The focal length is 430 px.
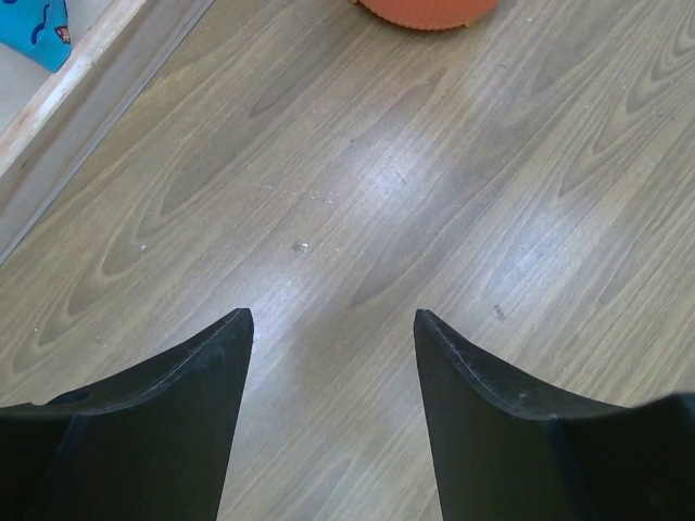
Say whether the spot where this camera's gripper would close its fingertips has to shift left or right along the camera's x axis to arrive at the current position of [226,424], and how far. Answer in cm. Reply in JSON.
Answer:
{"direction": "left", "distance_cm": 2.9}

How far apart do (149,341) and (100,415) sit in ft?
0.837

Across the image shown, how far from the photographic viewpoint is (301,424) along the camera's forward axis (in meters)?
0.293

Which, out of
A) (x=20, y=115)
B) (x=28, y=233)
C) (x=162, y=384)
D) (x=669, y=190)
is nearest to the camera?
(x=162, y=384)

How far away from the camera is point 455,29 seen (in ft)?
1.082

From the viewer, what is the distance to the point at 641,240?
1.056 feet

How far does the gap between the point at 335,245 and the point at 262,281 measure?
0.189 feet

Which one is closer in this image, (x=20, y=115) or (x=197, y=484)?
(x=197, y=484)

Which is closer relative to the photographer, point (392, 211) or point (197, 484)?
point (197, 484)

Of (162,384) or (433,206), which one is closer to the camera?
(162,384)

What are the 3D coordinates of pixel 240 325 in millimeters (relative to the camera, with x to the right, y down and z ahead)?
(-35, 19, 135)

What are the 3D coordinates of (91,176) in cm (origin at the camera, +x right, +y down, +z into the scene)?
(-18.5, -6.4, 30.2)

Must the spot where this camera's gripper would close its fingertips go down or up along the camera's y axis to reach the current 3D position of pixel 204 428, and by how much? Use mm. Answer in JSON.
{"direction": "down", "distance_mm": 21}

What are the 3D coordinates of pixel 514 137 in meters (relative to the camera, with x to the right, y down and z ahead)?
(0.125, -0.098, 0.324)

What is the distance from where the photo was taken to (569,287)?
31.5cm

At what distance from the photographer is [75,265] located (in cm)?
29.5

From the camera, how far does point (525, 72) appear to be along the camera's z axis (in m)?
0.330

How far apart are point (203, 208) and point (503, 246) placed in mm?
220

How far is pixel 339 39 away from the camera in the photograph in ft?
1.060

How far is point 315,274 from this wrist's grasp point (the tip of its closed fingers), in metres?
0.156

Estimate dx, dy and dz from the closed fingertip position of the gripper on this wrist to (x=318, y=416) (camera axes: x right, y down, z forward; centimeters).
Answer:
(-1.6, 8.6, 14.5)

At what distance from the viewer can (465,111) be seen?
323 mm

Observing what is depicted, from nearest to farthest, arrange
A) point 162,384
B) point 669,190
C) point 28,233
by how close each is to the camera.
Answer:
point 162,384 → point 28,233 → point 669,190

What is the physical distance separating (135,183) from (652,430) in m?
0.330

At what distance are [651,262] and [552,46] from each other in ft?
0.608

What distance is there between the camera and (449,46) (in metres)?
0.328

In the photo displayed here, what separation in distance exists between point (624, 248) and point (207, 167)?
0.318 meters
